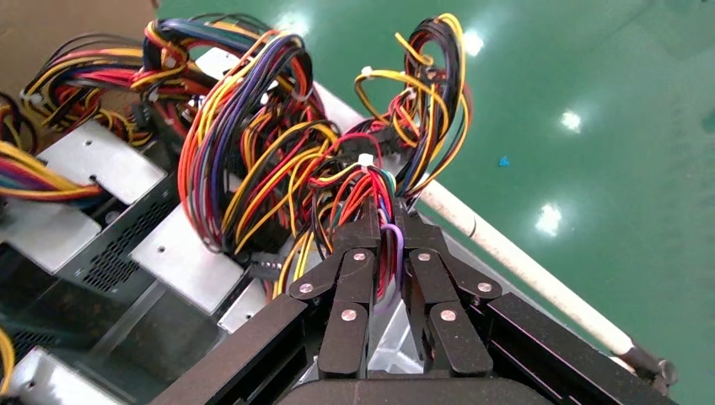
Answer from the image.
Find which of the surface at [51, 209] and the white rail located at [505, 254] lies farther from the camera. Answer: white rail located at [505, 254]
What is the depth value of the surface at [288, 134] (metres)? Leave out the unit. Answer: 0.213
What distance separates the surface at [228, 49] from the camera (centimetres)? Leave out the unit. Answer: 21.3
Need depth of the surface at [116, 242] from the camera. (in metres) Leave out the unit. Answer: 0.247
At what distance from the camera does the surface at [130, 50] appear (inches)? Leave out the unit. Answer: 9.3
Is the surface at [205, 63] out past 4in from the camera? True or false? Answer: true
